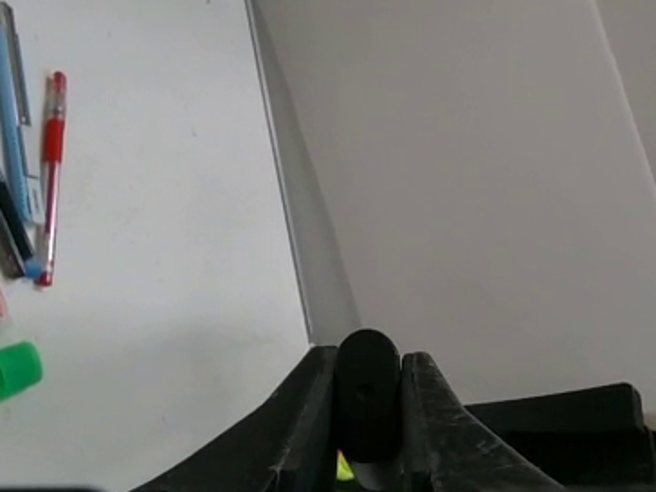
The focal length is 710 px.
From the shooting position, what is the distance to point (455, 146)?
881 millimetres

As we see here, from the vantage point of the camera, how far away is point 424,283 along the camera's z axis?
2.938ft

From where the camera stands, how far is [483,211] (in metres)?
0.877

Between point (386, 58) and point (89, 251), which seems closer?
point (89, 251)

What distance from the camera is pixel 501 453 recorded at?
86mm

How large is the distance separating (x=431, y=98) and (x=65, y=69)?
48.7cm

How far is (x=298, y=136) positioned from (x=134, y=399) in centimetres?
49.3

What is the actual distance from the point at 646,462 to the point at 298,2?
787 mm

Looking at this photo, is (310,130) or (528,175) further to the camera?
(310,130)

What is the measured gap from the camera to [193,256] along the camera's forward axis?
63.0cm

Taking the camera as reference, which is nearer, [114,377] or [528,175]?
[114,377]

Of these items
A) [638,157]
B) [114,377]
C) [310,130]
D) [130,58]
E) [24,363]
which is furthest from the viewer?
[310,130]

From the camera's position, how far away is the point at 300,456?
0.291 ft

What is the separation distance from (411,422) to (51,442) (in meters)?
0.386

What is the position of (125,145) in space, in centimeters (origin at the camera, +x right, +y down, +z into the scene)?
(-15.5, -7.7, 56.7)

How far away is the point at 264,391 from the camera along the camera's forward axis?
2.323 feet

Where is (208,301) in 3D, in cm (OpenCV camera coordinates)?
(-10.5, 5.0, 63.8)

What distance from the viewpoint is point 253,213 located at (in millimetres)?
765

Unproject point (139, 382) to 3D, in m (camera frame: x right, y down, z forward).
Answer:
(-0.136, 0.100, 0.523)

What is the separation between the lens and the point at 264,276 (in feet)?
2.494

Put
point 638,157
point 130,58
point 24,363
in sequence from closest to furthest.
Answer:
point 24,363
point 130,58
point 638,157

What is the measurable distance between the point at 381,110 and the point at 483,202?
0.174 meters

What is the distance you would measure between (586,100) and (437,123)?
18.6cm
